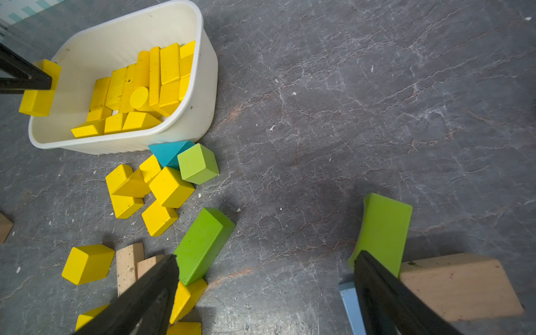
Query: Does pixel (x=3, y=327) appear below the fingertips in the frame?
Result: yes
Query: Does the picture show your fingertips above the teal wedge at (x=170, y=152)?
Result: no
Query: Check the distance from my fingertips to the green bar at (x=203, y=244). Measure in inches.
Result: 4.0 in
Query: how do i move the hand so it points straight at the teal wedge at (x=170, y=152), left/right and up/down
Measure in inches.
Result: 4.2 in left, 0.1 in up
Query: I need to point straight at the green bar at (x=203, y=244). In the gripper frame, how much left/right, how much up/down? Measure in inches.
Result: 2.3 in left, 2.2 in down
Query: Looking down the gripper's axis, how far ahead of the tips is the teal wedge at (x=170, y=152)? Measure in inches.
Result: 5.2 in
